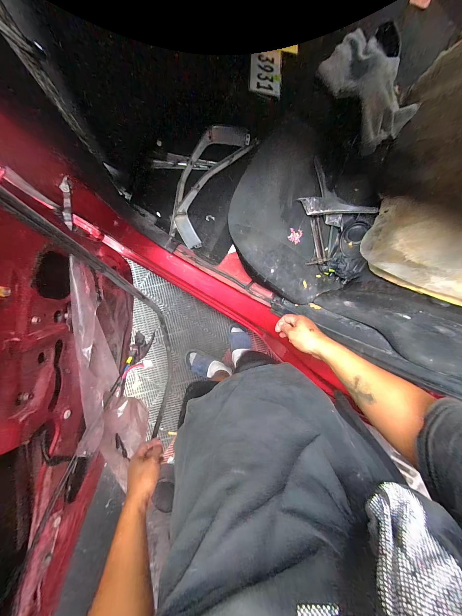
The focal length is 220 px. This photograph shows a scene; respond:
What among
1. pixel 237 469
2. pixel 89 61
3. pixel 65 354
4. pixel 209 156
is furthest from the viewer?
pixel 209 156

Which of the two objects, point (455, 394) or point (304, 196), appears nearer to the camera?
point (455, 394)

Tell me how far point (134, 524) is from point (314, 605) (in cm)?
40.1

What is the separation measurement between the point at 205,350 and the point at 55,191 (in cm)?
97.9

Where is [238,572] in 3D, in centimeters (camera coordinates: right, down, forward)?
(0.7, 23.4, 19.7)

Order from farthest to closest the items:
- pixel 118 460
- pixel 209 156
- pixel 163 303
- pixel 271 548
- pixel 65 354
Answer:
pixel 163 303
pixel 209 156
pixel 118 460
pixel 65 354
pixel 271 548

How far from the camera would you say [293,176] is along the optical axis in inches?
27.29

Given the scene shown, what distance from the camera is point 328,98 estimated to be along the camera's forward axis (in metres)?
0.69

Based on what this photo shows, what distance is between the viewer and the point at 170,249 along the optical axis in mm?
887

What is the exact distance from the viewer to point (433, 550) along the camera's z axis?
0.15 meters

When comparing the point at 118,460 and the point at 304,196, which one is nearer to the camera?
the point at 118,460

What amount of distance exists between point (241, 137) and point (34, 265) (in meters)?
0.95

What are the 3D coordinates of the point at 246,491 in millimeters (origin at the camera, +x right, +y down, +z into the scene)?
(17, 199, 242)

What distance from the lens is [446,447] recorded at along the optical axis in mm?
248

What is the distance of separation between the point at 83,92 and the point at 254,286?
0.81m

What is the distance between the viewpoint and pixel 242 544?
0.21 meters

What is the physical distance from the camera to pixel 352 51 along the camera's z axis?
661 millimetres

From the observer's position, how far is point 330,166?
0.70m

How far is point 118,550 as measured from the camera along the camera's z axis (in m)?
0.36

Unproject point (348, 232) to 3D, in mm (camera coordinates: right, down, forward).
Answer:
(381, -244, 720)

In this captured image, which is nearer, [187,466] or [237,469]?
[237,469]

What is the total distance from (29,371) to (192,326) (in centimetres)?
91.4

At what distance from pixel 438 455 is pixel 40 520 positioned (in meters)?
0.63
